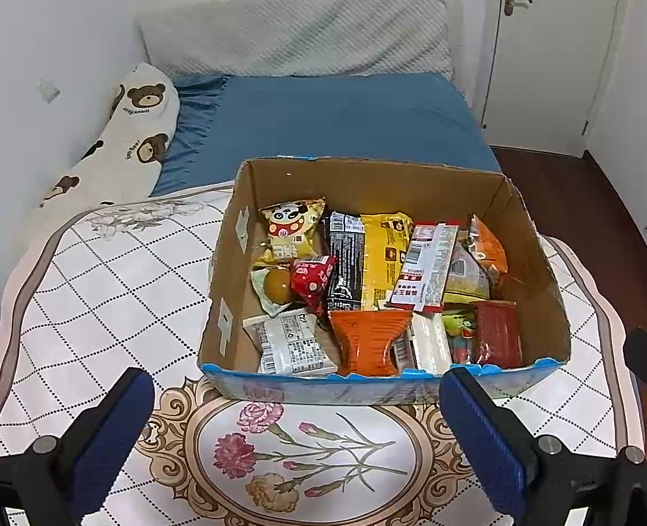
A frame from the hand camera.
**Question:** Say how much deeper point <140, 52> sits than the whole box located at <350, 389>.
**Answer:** Point <140, 52> is farther by 114.4 centimeters.

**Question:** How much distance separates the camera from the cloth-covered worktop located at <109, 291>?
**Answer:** About 39.7 centimeters from the camera.

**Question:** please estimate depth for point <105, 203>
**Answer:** Close to 98.6 centimeters.

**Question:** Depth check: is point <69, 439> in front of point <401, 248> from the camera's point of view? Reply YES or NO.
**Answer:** YES

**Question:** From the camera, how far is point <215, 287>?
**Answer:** Around 30.8 centimeters.

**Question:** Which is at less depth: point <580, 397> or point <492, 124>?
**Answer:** Point <580, 397> sits closer.

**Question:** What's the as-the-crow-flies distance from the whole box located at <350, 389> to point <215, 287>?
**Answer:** 15.1 centimeters

